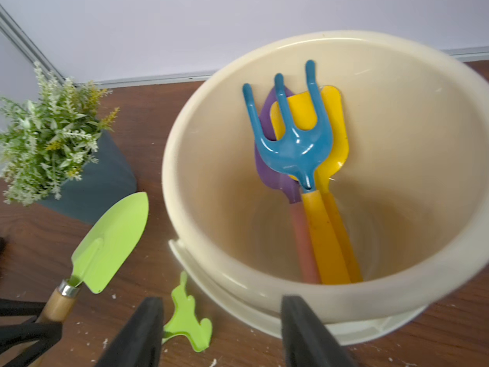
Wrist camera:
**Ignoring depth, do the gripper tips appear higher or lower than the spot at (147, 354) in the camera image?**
higher

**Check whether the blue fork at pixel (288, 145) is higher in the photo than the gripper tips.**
yep

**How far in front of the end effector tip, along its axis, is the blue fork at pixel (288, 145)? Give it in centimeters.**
14.2 cm

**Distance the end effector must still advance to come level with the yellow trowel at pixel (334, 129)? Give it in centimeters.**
15.9 cm

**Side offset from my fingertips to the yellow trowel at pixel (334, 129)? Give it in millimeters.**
109 mm right

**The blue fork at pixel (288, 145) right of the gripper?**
yep

